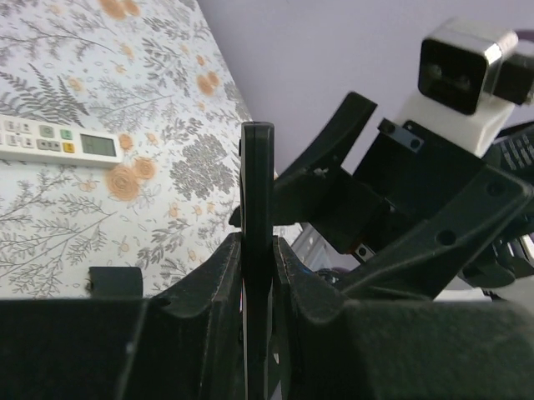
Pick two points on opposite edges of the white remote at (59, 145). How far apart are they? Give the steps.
Actual size ≈ 3.8 cm
Endpoints: (57, 163), (63, 125)
Size in the image = √((63 - 57)² + (163 - 125)²) = 38 px
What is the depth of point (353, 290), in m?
0.155
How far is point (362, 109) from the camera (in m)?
0.213
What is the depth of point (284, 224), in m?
0.234
